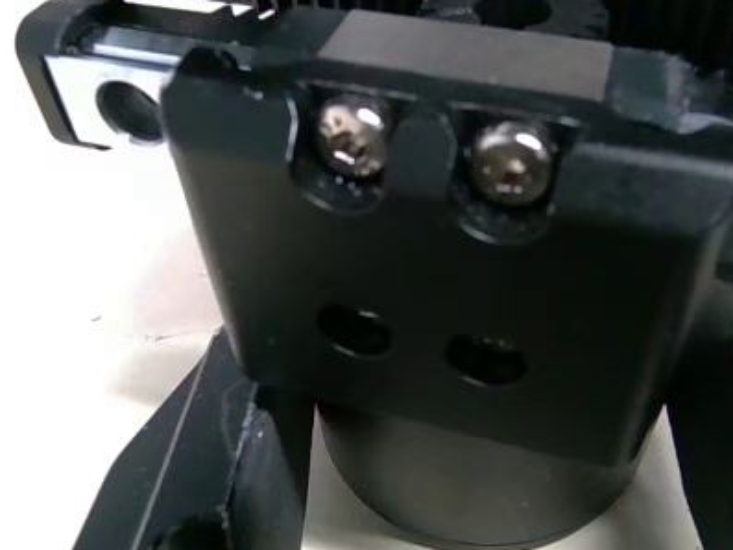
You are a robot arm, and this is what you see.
how far is the point at <69, 277> from the point at <407, 386> in real life roughly 8.2 centimeters
Which of the point at <24, 235> and the point at <407, 386> is the camera farther from? the point at <24, 235>
Estimate the camera's range to the point at <69, 45>. roughly 6.4 centimeters
